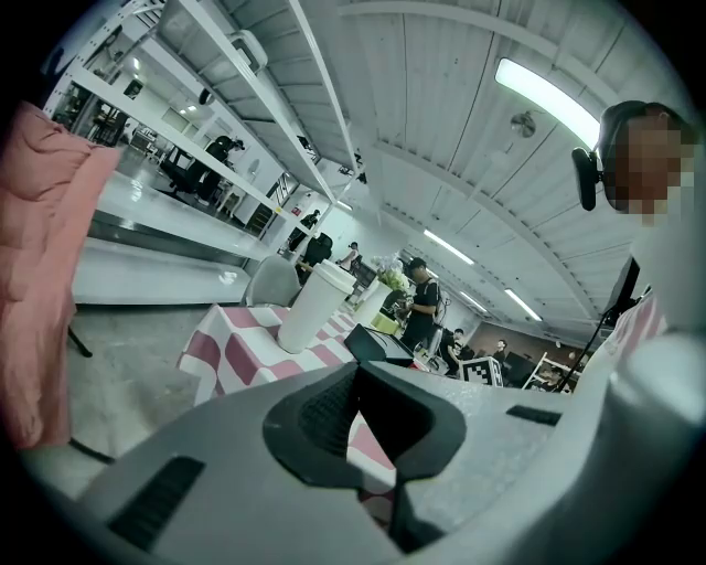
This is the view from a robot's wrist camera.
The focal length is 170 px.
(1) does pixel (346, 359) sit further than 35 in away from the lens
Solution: No.
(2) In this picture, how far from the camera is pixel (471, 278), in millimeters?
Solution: 4170 mm.
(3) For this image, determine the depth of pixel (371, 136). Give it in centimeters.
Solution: 212.3 cm.
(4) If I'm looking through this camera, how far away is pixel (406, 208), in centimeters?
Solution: 384.2 cm.
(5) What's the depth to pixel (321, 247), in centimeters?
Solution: 253.5 cm.
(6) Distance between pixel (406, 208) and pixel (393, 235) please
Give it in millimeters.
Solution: 1132 mm.
